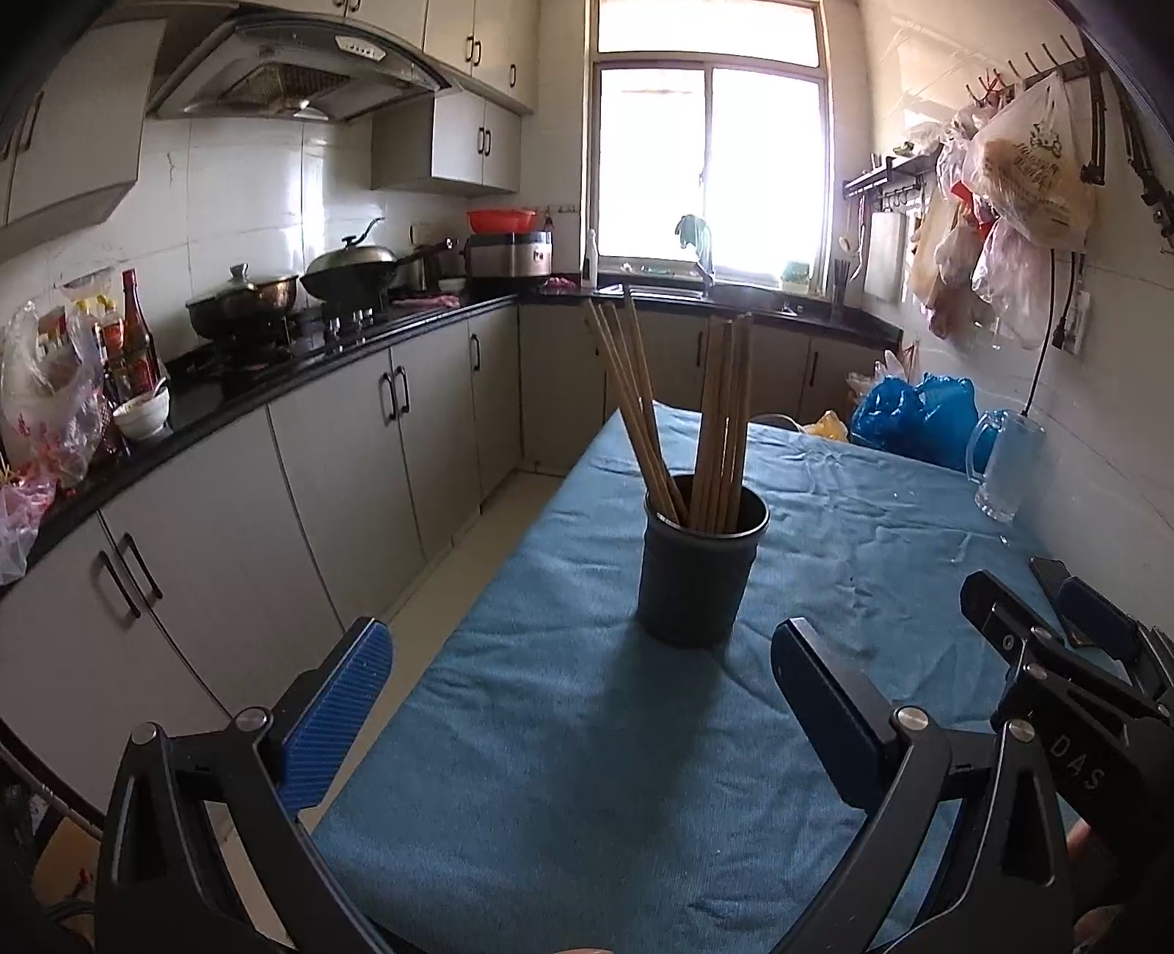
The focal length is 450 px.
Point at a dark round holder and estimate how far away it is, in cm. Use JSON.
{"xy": [695, 574], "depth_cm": 26.5}
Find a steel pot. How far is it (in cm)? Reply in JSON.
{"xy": [238, 303], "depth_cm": 68.8}
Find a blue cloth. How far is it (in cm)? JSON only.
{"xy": [572, 780], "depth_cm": 21.3}
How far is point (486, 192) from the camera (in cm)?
174.7
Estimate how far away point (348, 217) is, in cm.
126.7
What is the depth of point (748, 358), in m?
0.295
